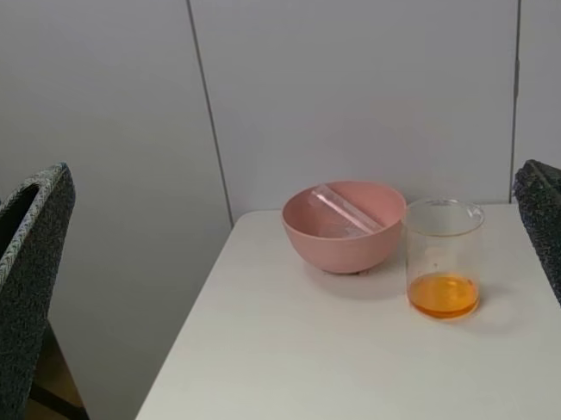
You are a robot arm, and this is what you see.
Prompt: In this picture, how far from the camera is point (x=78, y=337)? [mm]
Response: 1083 mm.

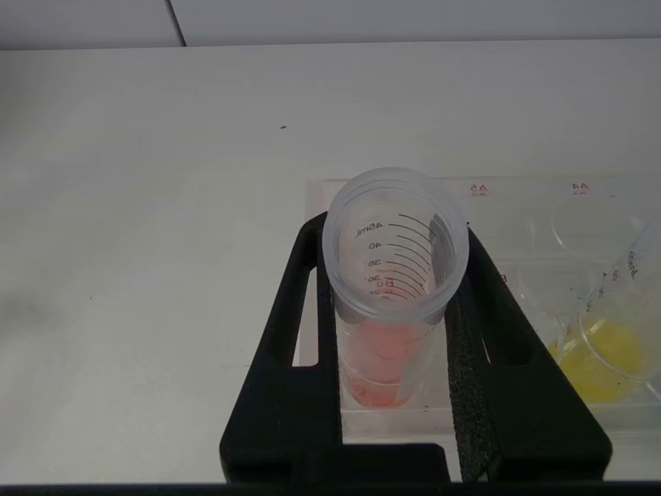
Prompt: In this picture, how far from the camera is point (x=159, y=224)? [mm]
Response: 250 mm.

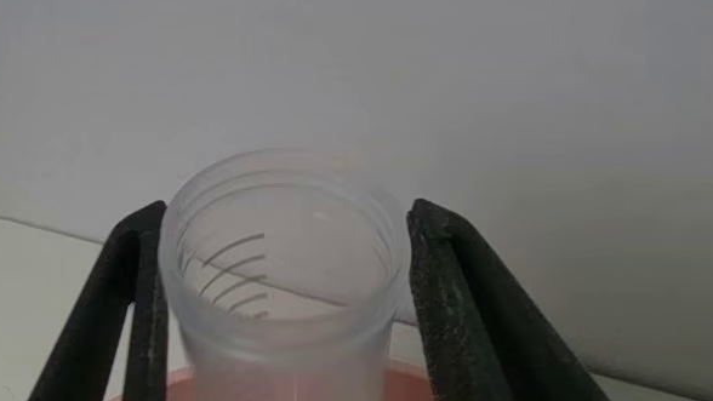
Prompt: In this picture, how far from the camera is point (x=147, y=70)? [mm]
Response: 210 mm.

